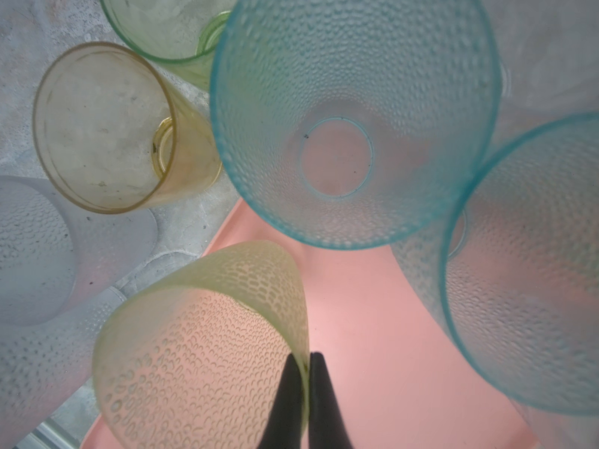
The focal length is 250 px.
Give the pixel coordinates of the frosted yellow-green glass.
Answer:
(197, 350)

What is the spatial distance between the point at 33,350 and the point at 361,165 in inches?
8.57

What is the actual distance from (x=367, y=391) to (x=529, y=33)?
26.2cm

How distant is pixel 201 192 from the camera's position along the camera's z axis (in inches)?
7.83

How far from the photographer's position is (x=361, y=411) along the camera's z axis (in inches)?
7.89

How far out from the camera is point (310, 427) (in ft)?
0.211

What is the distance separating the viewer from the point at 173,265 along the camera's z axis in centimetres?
20.9

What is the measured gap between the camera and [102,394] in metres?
0.092

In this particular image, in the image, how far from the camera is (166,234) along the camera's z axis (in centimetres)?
20.6

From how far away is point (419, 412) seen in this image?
0.639 ft

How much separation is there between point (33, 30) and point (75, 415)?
1.023 feet

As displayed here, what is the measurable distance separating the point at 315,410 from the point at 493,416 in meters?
0.208

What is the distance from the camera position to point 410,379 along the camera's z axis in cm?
19.3

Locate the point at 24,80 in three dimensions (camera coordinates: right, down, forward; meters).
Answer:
(-0.223, -0.110, 0.207)

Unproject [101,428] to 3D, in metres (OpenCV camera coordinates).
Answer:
(-0.175, 0.170, 0.227)

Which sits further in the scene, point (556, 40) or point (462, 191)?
point (556, 40)

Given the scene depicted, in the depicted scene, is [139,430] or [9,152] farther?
[9,152]
